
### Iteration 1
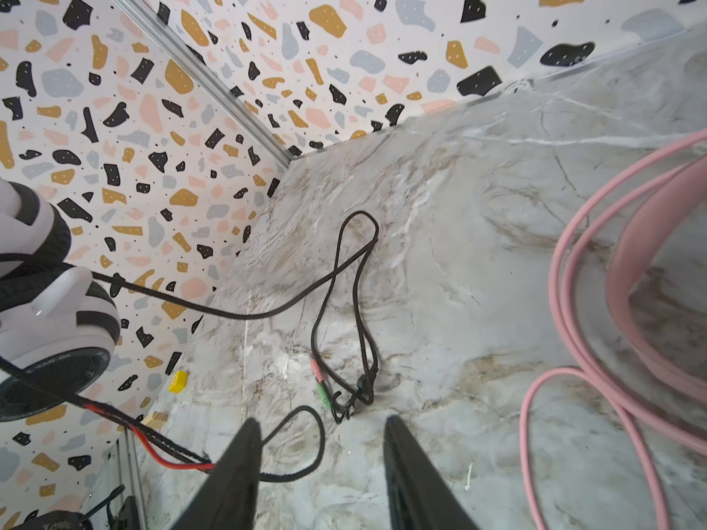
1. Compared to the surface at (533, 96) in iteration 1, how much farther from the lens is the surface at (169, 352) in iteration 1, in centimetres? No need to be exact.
About 31 centimetres.
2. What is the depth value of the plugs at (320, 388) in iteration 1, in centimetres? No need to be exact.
About 34 centimetres.

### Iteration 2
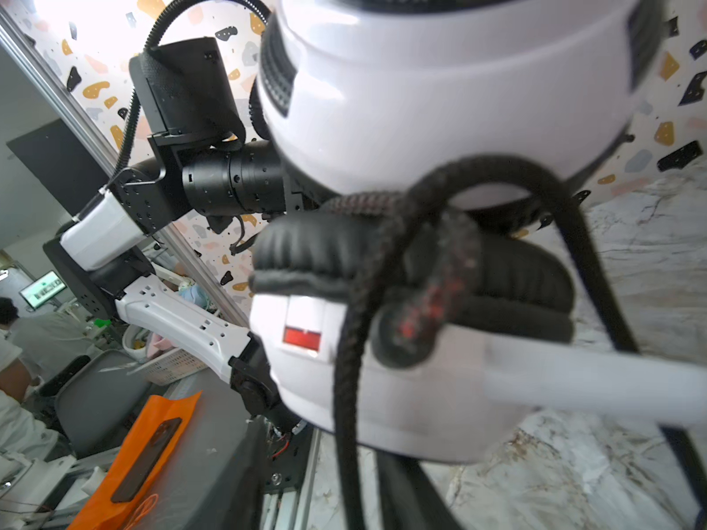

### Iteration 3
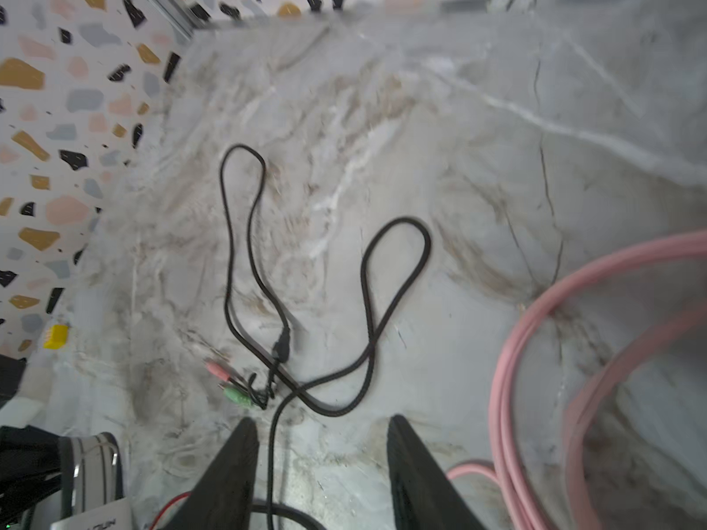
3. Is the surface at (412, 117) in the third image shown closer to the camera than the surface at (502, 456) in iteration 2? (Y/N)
Y.
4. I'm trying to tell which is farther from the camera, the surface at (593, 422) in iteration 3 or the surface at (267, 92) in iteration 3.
The surface at (267, 92) in iteration 3.
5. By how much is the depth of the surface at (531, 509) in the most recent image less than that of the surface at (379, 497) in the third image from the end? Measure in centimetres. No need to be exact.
9 centimetres.
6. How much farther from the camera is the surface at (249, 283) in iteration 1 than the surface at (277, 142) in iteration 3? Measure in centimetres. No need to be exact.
25 centimetres.
